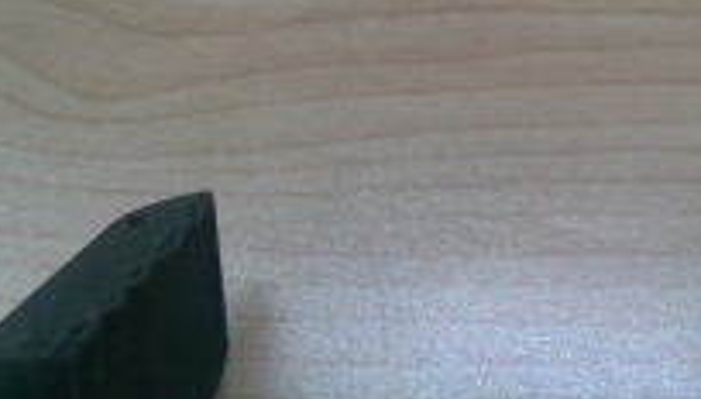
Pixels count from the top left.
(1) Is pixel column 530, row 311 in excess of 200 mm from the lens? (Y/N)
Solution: N
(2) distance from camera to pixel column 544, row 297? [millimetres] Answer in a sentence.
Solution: The camera is separated from pixel column 544, row 297 by 106 mm.
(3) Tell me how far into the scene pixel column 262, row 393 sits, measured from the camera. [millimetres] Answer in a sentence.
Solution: Relative to the camera, pixel column 262, row 393 sits at a depth of 105 mm.
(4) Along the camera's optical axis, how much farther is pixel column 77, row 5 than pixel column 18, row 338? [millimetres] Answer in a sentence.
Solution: The difference in camera distance, pixel column 77, row 5 minus pixel column 18, row 338, is 75 mm.
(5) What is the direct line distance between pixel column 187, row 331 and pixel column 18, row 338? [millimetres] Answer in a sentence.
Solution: From pixel column 187, row 331 to pixel column 18, row 338 it is 20 mm.
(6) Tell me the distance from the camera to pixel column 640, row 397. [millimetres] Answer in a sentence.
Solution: The camera is separated from pixel column 640, row 397 by 98 mm.
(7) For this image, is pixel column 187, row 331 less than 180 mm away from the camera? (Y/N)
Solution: Y
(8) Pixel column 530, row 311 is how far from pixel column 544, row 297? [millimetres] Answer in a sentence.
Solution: The distance from pixel column 544, row 297 to pixel column 530, row 311 is 3 mm.
